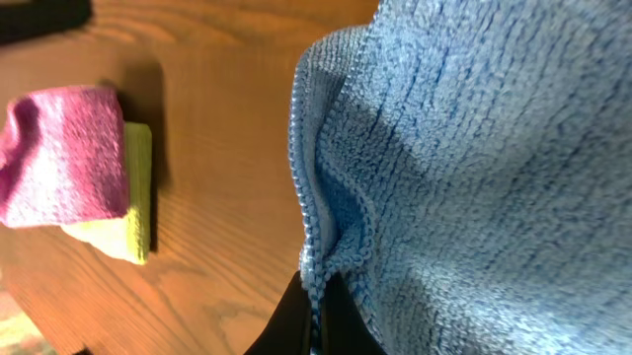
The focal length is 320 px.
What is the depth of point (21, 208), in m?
0.276
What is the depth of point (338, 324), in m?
0.062
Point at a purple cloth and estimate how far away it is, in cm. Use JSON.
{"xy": [62, 148], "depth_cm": 24.5}
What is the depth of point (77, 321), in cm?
42.8
